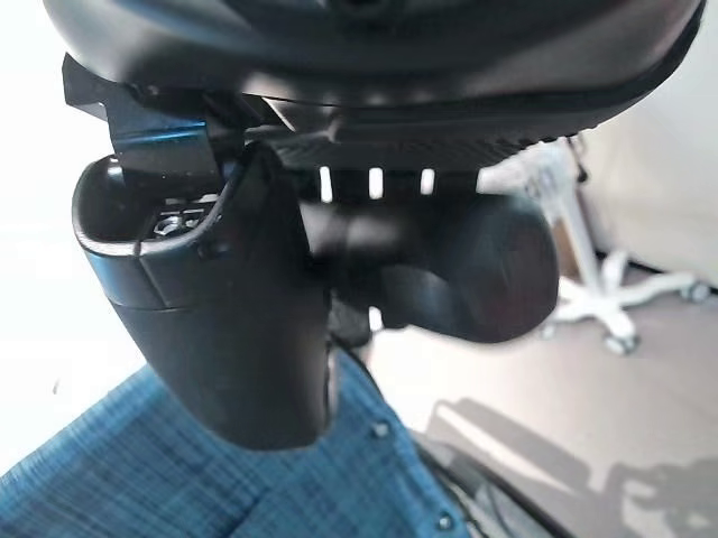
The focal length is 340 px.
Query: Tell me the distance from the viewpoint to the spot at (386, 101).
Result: The camera is 2.3 inches from the spot at (386, 101).
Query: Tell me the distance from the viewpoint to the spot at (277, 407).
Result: The camera is 3.4 inches from the spot at (277, 407).
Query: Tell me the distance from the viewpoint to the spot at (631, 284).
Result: The camera is 39.6 inches from the spot at (631, 284).
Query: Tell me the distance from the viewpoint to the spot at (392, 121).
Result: The camera is 2.4 inches from the spot at (392, 121).
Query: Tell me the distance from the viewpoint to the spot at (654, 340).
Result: The camera is 32.7 inches from the spot at (654, 340).
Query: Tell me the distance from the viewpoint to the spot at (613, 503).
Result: The camera is 25.4 inches from the spot at (613, 503).
